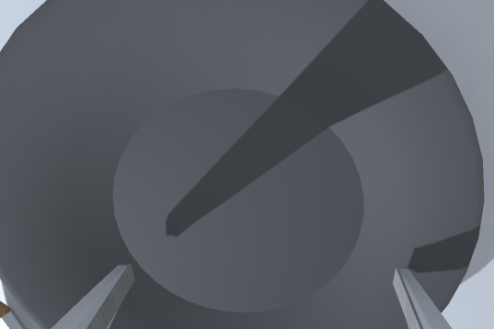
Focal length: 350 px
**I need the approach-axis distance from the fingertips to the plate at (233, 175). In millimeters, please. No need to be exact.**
14 mm

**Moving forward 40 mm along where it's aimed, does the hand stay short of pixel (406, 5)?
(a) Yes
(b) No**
(b)

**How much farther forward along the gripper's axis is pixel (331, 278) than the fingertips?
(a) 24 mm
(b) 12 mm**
(b)

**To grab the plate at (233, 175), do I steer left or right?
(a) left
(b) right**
(a)

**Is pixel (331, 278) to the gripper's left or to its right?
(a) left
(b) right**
(b)

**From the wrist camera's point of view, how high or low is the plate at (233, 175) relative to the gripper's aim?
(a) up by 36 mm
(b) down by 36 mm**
(a)

